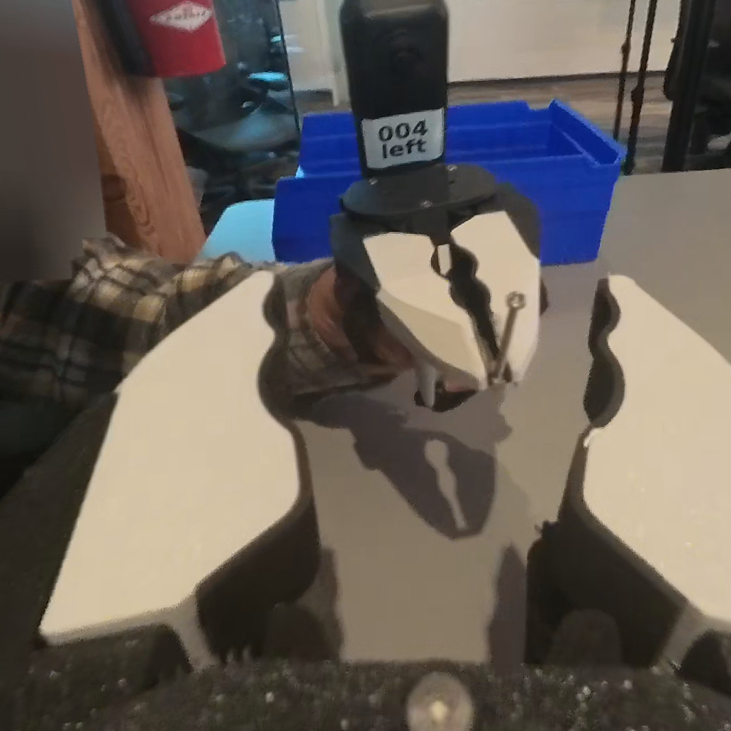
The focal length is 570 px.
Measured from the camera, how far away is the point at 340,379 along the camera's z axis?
336 millimetres

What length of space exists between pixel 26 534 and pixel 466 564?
0.758 feet

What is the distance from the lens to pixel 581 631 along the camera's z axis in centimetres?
5.8

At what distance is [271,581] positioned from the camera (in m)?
0.073

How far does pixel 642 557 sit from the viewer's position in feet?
0.211

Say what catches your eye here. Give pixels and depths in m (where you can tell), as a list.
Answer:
- blue bin [537,183]
- screw [505,337]: 0.165 m

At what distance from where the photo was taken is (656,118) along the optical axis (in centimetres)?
348.5

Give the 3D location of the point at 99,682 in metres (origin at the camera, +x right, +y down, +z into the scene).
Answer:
(-0.024, 0.029, 0.061)

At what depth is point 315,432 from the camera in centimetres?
36.3

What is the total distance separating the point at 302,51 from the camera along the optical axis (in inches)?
169.59

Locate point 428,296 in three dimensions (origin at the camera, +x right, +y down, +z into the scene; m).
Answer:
(0.025, -0.026, 0.201)

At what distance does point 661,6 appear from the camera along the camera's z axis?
421.1 centimetres
